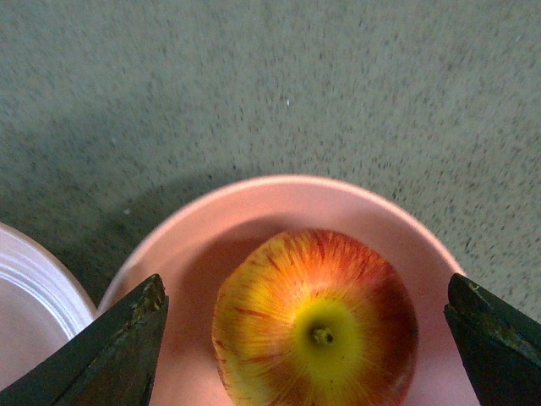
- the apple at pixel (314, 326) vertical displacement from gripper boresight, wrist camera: Down by 1.1cm.
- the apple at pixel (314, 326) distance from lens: 10.1cm.
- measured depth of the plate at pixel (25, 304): 14.2cm.
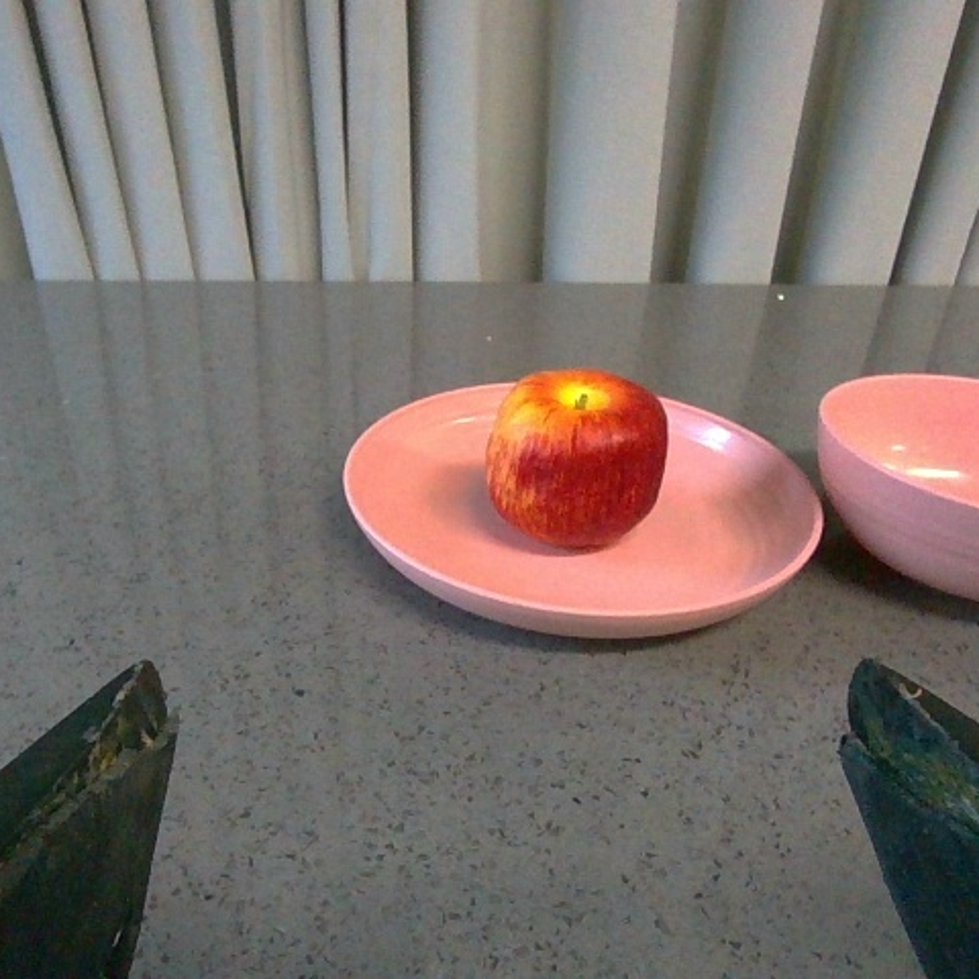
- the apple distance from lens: 29.4cm.
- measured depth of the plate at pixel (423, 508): 35.5cm.
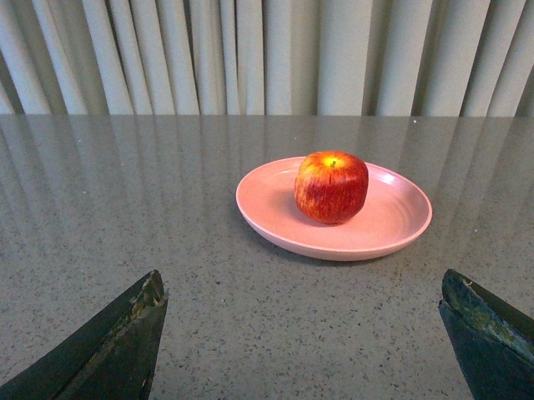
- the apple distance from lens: 29.5cm.
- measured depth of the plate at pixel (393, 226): 32.9cm.
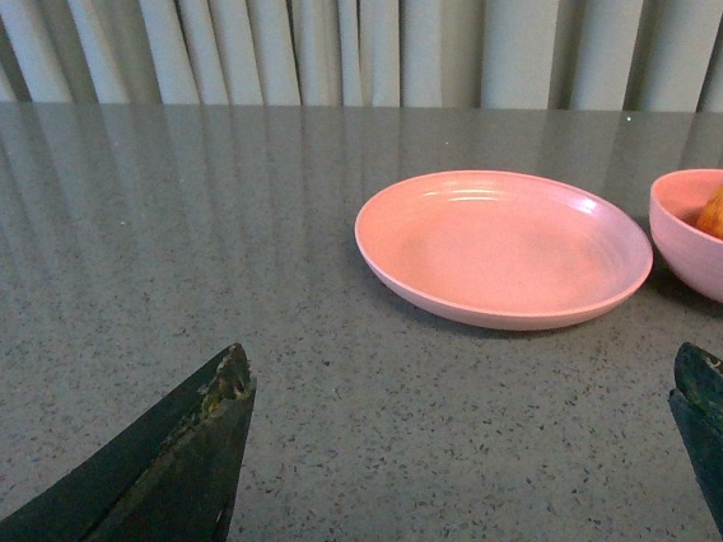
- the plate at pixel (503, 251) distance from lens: 36.2cm.
